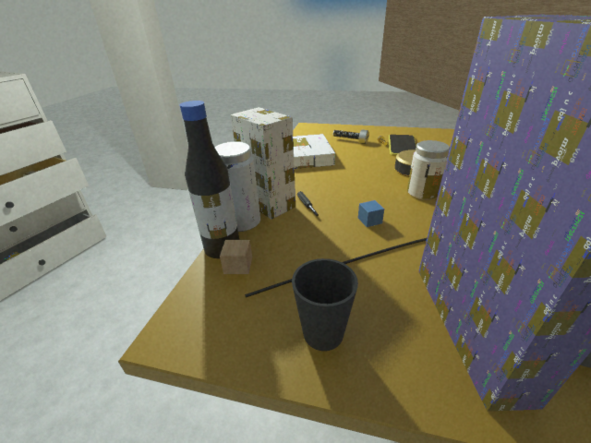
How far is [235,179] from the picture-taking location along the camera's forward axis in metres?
0.50

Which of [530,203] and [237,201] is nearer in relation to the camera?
[530,203]

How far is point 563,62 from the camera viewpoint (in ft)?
0.66

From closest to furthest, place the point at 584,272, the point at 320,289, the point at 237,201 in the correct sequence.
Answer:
the point at 584,272 → the point at 320,289 → the point at 237,201

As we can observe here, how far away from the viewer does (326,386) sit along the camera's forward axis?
32.8 cm

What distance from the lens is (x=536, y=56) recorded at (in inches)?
8.81

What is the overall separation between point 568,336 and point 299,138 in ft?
2.34

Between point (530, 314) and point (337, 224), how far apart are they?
349 mm

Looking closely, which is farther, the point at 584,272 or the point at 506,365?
the point at 506,365

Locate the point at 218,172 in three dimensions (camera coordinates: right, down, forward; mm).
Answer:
(-105, -67, 430)

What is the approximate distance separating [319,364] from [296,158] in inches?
20.06

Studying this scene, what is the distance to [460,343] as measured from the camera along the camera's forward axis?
0.35 metres

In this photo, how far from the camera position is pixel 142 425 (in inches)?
38.34

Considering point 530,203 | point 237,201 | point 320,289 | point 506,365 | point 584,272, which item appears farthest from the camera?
point 237,201

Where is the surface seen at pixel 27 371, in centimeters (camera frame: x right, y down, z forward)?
(-96.6, 54.0, 113.4)

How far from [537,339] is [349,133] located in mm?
735

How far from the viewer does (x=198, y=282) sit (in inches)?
18.05

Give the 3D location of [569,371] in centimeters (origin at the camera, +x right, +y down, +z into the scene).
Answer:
(23.0, 12.6, 26.5)

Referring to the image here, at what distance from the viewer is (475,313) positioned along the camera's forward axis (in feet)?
1.04

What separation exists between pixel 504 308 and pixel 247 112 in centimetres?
47.2

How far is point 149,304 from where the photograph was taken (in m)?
1.38

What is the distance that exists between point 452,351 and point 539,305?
151 millimetres

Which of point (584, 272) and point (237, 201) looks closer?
point (584, 272)
